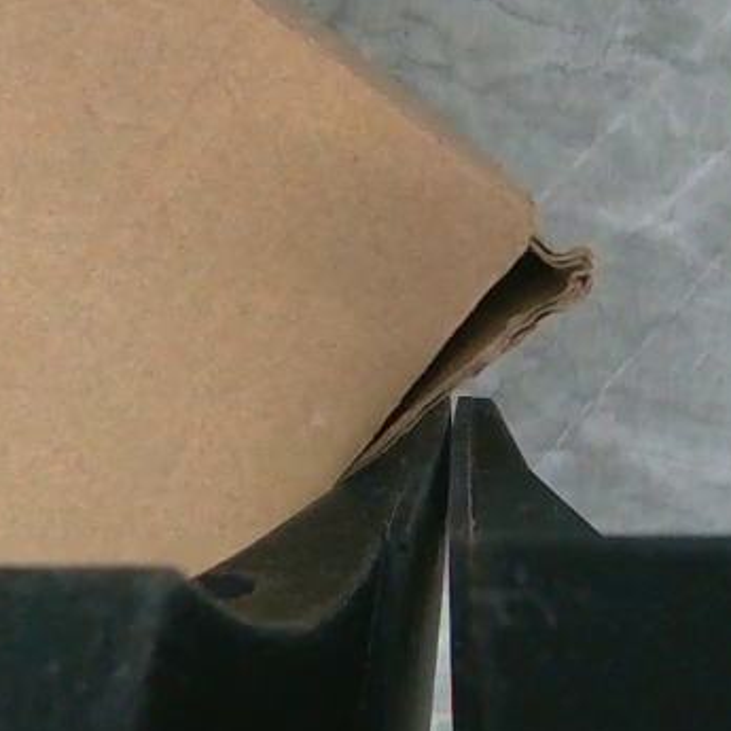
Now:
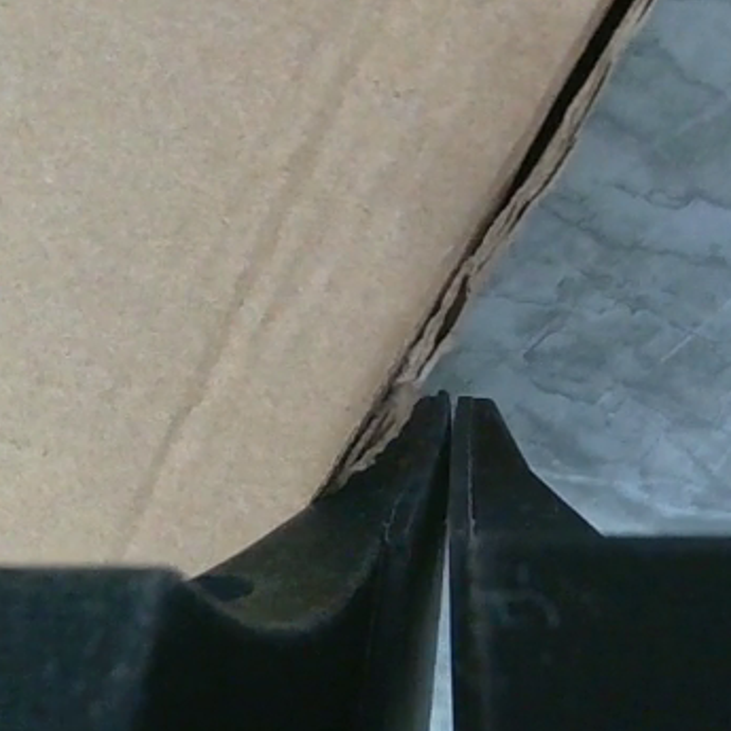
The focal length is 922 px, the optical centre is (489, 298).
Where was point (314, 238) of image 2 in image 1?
out of view
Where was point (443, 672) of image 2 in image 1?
on the gripper
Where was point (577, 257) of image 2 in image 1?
hidden
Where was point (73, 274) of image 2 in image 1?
out of view
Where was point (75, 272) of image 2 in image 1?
out of view
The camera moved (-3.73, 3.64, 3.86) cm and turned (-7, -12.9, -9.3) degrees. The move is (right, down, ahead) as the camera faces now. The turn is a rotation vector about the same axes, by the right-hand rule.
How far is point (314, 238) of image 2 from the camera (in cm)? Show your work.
Same point in image 1: out of view, so can't triangulate
Depth by eye ≈ 14.1 cm
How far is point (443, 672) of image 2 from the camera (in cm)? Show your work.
Same point in image 1: it moves with the camera, so can't triangulate
Depth by eye ≈ 4.6 cm
